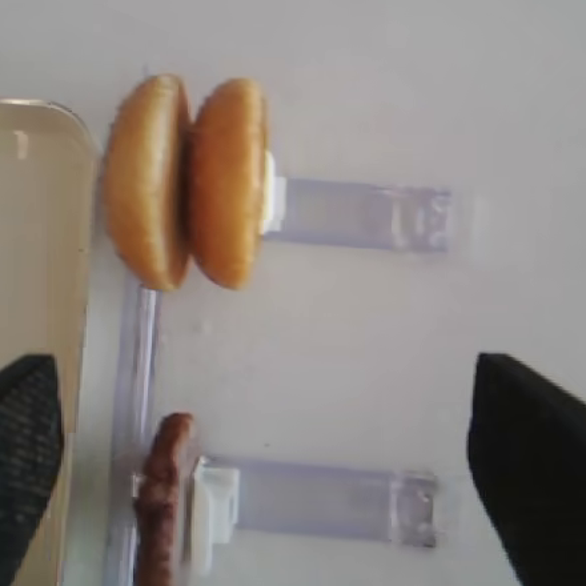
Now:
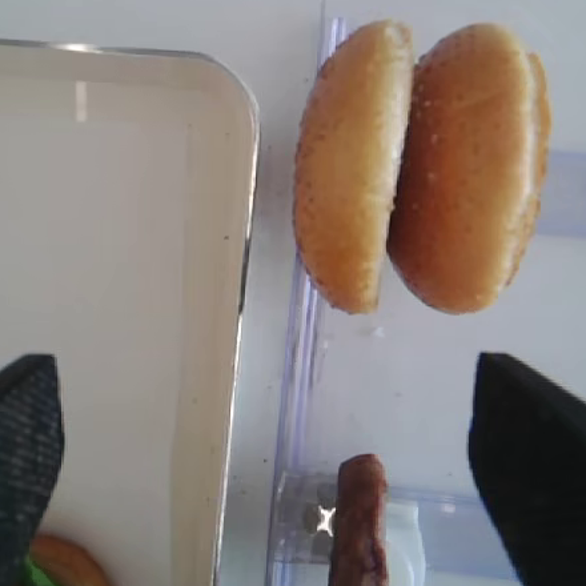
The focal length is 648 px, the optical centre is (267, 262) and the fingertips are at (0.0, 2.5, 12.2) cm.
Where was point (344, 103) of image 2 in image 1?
[126, 124]
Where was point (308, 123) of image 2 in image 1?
[108, 141]
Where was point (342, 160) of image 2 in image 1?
[124, 163]
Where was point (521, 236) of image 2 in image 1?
[256, 218]
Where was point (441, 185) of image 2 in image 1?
[203, 186]
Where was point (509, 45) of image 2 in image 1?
[246, 89]
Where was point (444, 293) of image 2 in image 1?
[216, 267]
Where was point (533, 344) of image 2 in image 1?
[321, 332]
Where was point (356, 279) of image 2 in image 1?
[144, 252]
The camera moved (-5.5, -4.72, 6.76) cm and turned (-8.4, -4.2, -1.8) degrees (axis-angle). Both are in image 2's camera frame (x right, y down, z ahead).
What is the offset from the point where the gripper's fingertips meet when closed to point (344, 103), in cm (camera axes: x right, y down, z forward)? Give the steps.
Same point in image 1: (126, 124)
Lens distortion: small
Without the rotation = (126, 124) rotated by (8.4, 4.2, 1.8) degrees = (176, 19)
Parallax in x = 176 - 344 = -168 px
Pixels from centre = 176 - 267 = -91 px
Depth = (focal length * move right - pixels from centre * move ahead) / parallax = (648 * (-5.5) - (-91) * 6.76) / (-168) = (-3564 - (-615.16)) / (-168) = -2948.84 / (-168) = 17.6 cm
Right of the camera = (x - centre x) * depth / focal length = (344 - 267) * 17.6 / 648 = 2.1 cm
Down from the camera = (y - centre y) * depth / focal length = (103 - 262) * 17.6 / 648 = -4.3 cm
From the fingertips = (right, down, depth) - fingertips = (2.1, -4.3, 17.6) - (0.0, 2.5, 12.2) = (2.1, -6.8, 5.4) cm
If I closed now, would that point be between the fingertips? no
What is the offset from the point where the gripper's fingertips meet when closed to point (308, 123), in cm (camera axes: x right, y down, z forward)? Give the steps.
Same point in image 1: (108, 141)
Lens distortion: small
Without the rotation = (108, 141) rotated by (8.4, 4.2, 1.8) degrees = (158, 37)
Parallax in x = 158 - 308 = -150 px
Pixels from centre = 158 - 267 = -109 px
Depth = (focal length * move right - pixels from centre * move ahead) / parallax = (648 * (-5.5) - (-109) * 6.76) / (-150) = (-3564 - (-736.84)) / (-150) = -2827.16 / (-150) = 18.8 cm
Right of the camera = (x - centre x) * depth / focal length = (308 - 267) * 18.8 / 648 = 1.2 cm
Down from the camera = (y - centre y) * depth / focal length = (123 - 262) * 18.8 / 648 = -4.0 cm
From the fingertips = (right, down, depth) - fingertips = (1.2, -4.0, 18.8) - (0.0, 2.5, 12.2) = (1.2, -6.5, 6.6) cm
If I closed now, would that point be between the fingertips? no
